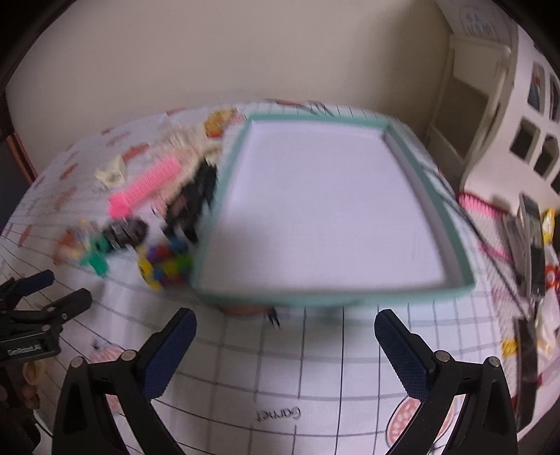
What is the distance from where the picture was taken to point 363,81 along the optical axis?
0.37m

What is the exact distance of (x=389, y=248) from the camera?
7.09 inches

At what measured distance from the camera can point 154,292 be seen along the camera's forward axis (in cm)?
15.9

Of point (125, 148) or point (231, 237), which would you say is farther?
point (125, 148)

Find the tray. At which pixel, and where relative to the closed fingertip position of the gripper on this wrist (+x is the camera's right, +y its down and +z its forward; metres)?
(329, 301), offset (0.028, -0.001, 0.003)

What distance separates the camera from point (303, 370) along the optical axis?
12.7 cm

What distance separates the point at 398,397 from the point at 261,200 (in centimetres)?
21.5

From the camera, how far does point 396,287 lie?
159 millimetres

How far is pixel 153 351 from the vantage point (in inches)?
2.52

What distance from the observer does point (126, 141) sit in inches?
14.04

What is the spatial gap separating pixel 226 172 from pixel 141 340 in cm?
17.6

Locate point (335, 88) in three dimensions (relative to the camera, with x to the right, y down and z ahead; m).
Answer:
(0.125, -0.375, 0.402)

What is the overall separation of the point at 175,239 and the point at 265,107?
0.38 meters

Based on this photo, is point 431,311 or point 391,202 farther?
point 391,202

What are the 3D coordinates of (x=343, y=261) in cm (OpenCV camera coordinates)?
(5.0, 1.3, 17.4)

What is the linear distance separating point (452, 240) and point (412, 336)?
14.9 cm

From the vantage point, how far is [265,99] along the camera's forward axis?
17.74 inches
